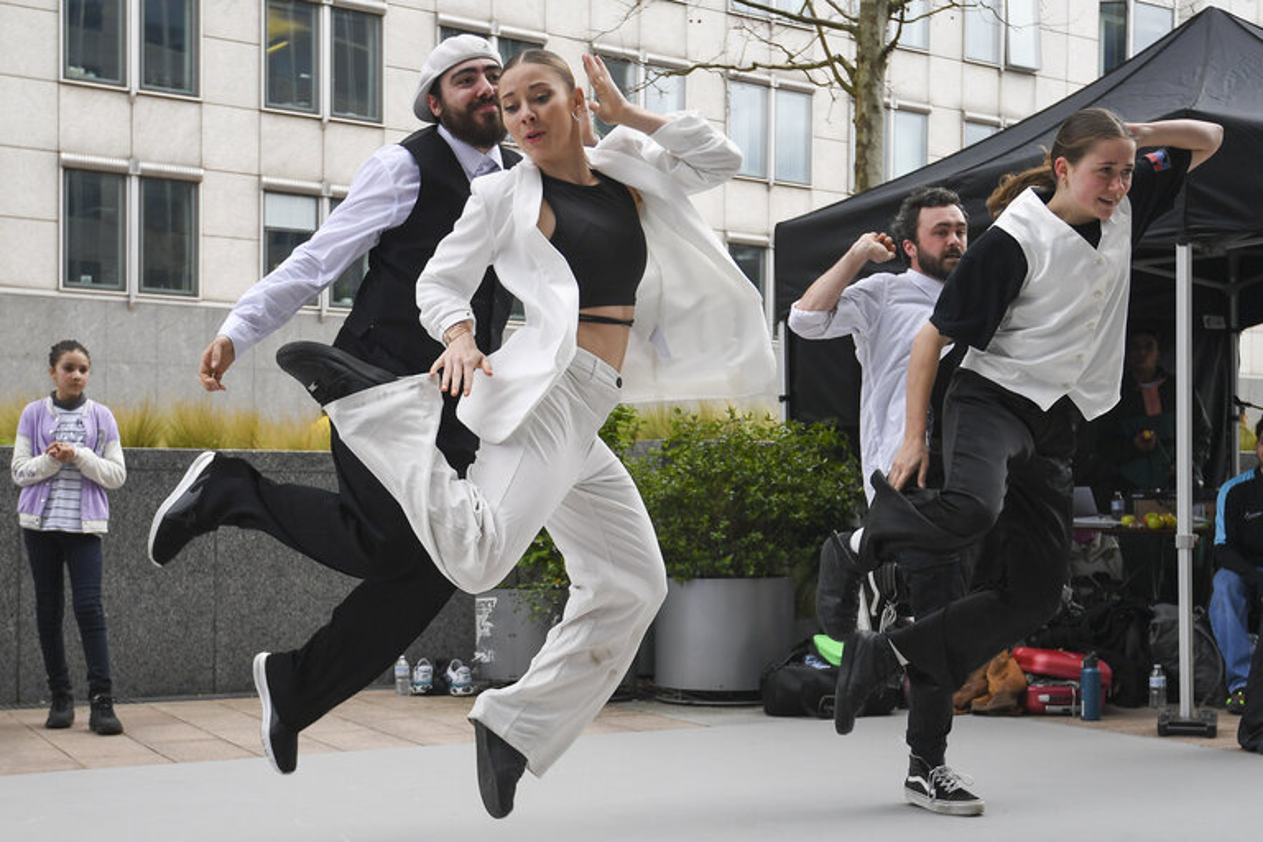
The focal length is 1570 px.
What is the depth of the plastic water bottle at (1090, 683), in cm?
807.8
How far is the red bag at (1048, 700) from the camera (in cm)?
821.9
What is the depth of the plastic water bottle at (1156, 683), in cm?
836.7
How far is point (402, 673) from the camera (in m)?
9.453
